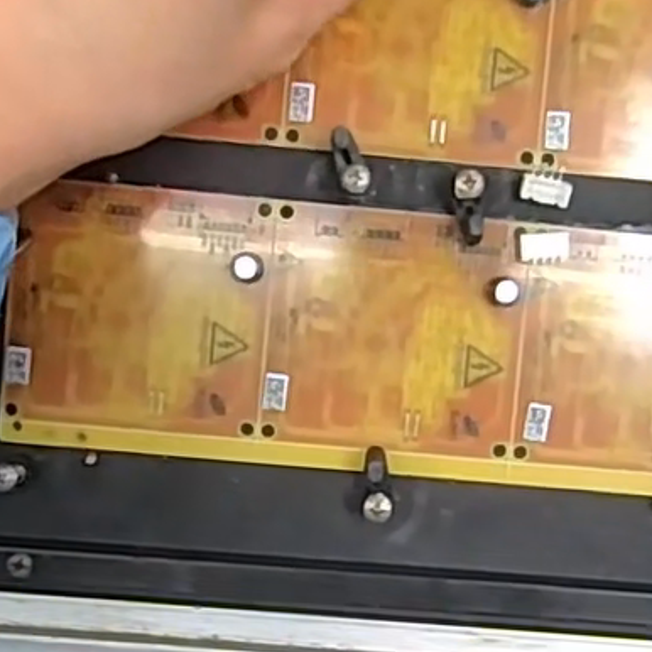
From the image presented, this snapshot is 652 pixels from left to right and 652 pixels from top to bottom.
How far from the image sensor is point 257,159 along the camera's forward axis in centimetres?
28.3

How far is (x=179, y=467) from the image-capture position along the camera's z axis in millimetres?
286

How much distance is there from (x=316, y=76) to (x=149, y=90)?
0.076 meters

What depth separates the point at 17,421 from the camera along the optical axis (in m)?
0.286

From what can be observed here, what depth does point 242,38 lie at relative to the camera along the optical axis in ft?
0.730

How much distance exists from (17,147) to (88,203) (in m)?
0.070

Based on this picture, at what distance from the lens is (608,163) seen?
276 millimetres

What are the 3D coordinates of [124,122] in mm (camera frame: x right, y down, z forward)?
(-43, -43, 217)

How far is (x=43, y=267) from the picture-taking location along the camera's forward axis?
284 mm

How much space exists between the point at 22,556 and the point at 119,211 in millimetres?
97

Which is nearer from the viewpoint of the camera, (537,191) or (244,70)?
(244,70)

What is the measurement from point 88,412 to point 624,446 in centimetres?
15.2

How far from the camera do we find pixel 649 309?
0.278m

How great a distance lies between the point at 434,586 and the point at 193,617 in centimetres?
6.9

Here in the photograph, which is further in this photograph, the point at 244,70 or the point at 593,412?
the point at 593,412

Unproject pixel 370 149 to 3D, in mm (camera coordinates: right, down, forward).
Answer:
(13, -49, 278)

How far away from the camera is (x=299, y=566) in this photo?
0.921 ft

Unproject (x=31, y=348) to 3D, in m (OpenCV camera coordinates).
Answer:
(-0.082, 0.006, 0.286)

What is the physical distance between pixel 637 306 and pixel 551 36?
0.079 metres

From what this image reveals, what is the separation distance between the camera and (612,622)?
27.5 cm
